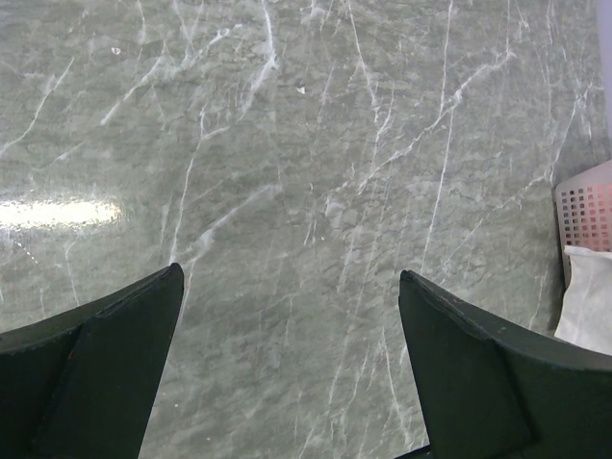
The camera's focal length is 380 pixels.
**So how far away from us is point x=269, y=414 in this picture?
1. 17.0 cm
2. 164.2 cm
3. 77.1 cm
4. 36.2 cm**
4

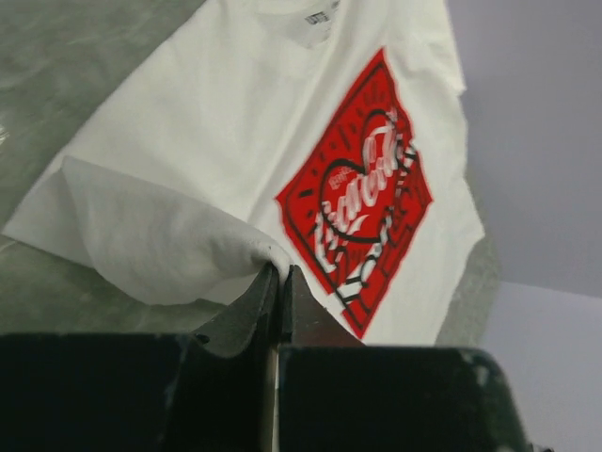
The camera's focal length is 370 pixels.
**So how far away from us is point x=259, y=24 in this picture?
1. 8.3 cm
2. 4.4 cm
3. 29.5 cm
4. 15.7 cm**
3

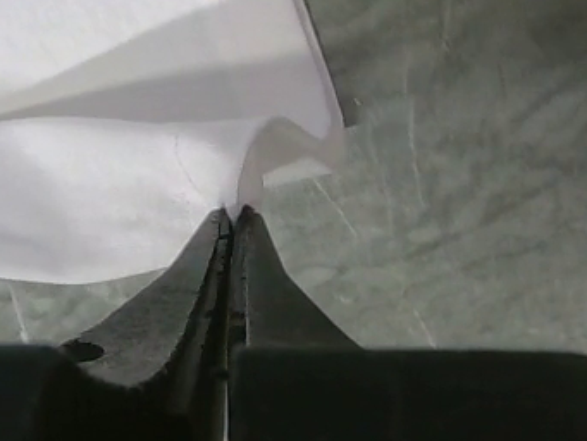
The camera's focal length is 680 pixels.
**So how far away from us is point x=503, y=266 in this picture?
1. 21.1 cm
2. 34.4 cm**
1

